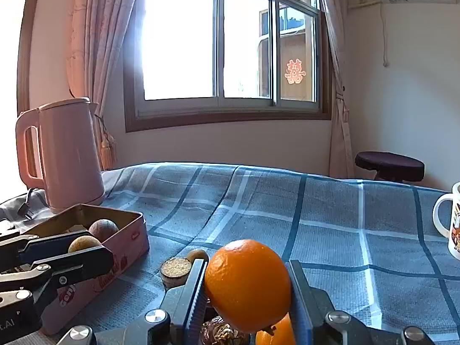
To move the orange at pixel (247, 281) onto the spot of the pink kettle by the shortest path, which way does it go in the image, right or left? Left
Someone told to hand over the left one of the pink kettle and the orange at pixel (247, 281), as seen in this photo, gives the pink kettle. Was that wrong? No
